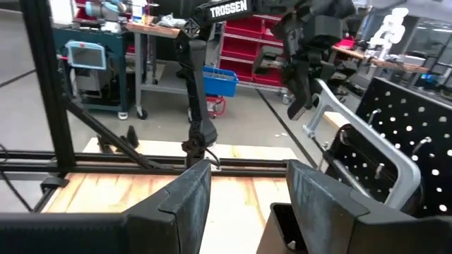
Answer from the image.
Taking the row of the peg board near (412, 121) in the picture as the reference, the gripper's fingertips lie below it.
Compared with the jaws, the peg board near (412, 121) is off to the right.
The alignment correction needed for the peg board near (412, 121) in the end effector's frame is 21.7 centimetres to the right and 3.4 centimetres down.
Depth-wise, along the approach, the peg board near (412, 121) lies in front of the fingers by 16.7 centimetres.
